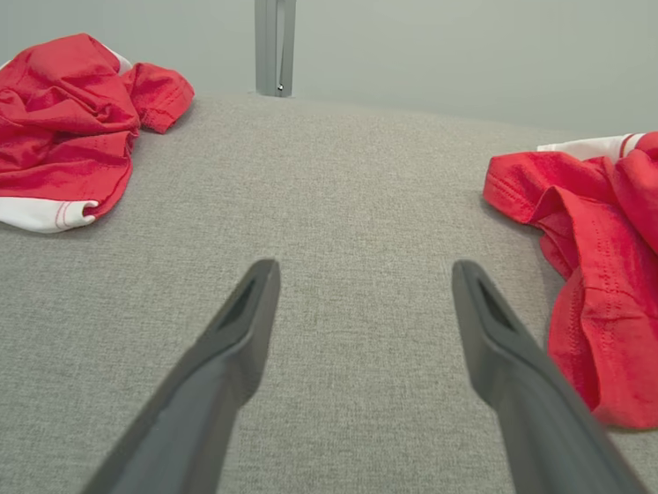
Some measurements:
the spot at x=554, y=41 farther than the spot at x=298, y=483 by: 0.50m
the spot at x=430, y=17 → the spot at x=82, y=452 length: 0.71m
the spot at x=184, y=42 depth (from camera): 0.70m
